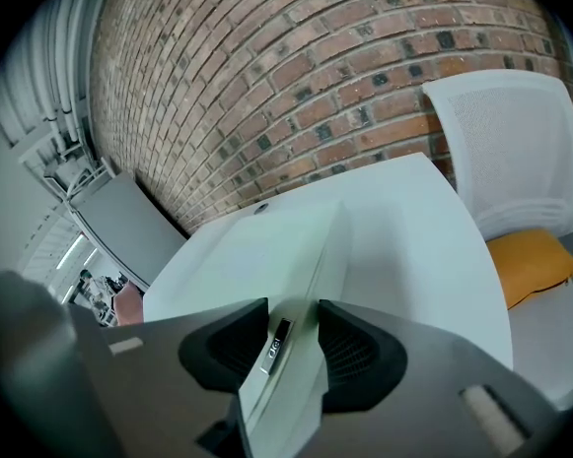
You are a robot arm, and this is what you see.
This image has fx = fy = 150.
**Question:** Give the pixel coordinates of a small metal badge. Don't guess: give "skip" if it isn't shown.
**Answer:** 274,347

